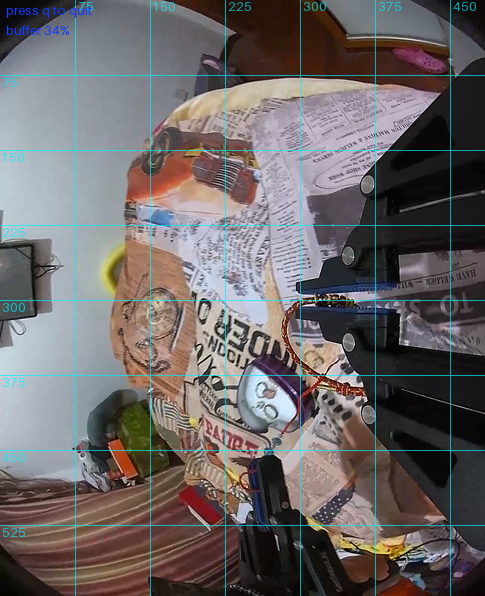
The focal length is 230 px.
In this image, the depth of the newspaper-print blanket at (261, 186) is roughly 26.4 cm.
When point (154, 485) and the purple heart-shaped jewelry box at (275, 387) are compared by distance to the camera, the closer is the purple heart-shaped jewelry box at (275, 387).
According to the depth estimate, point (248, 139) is 31.9 cm from the camera.
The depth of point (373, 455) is 15.9 cm.
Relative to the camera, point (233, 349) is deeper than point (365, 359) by 25.3 cm.
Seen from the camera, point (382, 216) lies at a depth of 6.3 cm.
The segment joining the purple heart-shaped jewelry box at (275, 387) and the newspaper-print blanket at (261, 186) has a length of 24.9 cm.
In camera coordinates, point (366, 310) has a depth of 7.3 cm.
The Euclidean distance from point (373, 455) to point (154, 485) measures 183.6 cm.
